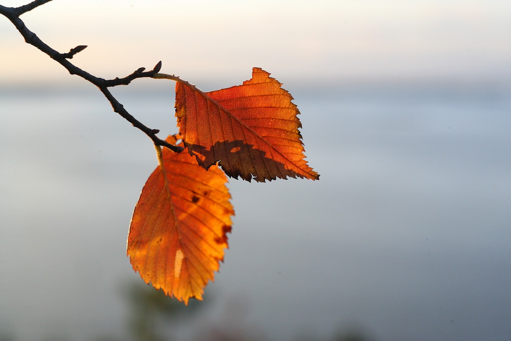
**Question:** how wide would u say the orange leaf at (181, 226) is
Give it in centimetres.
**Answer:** 3.9

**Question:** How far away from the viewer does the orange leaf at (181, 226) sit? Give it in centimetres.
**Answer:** 28.3

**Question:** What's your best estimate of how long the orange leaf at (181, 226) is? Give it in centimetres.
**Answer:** 6.3

